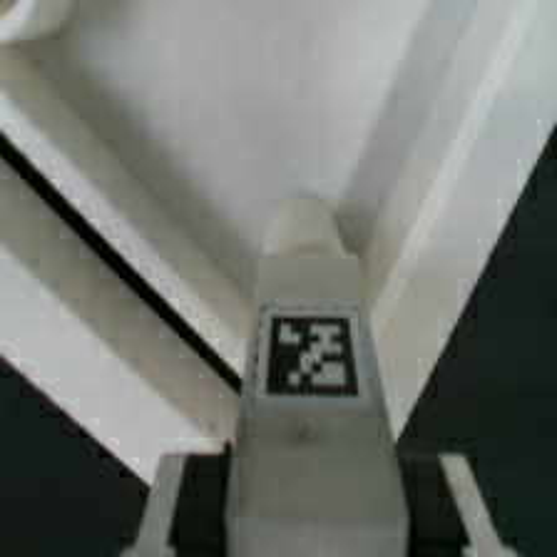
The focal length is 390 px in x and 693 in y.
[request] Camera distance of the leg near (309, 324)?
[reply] ~10.2 centimetres.
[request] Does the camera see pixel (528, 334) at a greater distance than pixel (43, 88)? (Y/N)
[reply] Y.
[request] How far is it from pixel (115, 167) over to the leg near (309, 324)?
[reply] ~8.5 centimetres.
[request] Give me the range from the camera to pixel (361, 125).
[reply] ~15.3 centimetres.
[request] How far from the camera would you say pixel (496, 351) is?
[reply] ~18.0 centimetres.
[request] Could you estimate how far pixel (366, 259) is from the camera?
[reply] ~15.7 centimetres.
